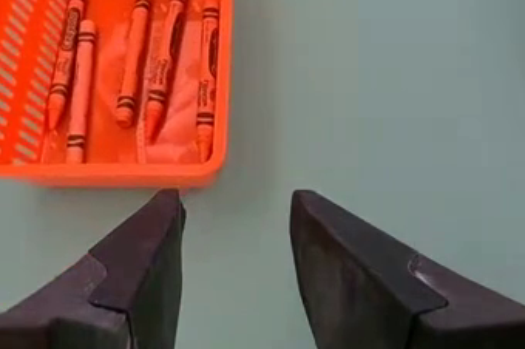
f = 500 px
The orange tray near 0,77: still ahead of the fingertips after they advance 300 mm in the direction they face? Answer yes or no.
no
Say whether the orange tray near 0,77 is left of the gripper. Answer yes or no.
yes
